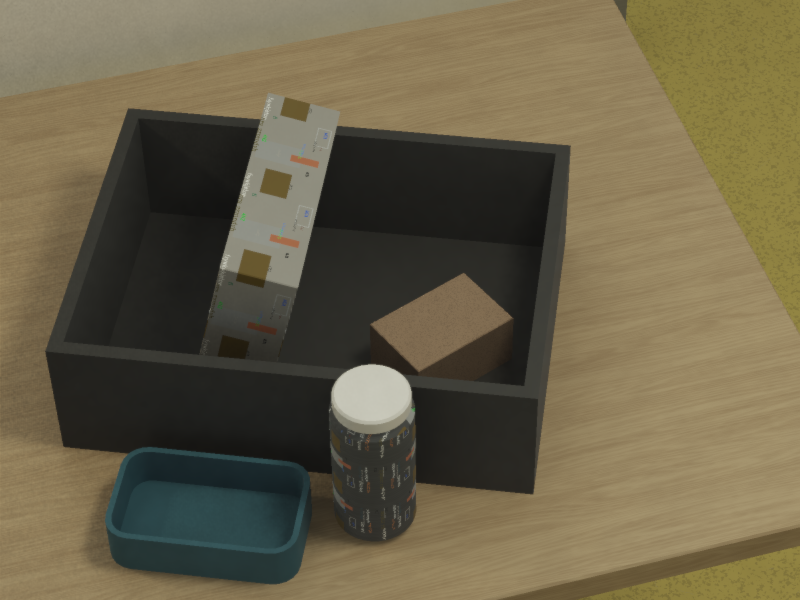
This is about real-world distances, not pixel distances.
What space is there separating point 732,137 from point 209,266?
1.641 metres

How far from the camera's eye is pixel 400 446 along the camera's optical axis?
1715 mm

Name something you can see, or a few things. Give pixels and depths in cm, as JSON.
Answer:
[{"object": "tray", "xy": [209, 515], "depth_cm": 181.3}]

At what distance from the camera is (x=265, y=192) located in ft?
6.009

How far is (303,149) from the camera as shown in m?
1.875

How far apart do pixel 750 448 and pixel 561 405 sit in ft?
0.540

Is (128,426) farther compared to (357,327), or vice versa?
(357,327)

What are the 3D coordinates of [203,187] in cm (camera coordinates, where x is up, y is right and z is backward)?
(10.4, -18.1, -203.0)

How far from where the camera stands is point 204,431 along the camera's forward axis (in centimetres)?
182.8

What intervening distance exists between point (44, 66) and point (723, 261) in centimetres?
71.3

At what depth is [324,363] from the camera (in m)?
1.928

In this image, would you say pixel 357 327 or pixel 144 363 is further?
pixel 357 327

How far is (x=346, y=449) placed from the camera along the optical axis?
171.5 cm

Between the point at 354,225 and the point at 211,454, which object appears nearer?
the point at 211,454

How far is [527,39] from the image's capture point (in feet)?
7.336

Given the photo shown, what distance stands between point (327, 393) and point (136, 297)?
290mm

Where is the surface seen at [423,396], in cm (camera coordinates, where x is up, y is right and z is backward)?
(-7.7, 1.9, -175.8)

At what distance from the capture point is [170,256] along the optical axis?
2023 millimetres
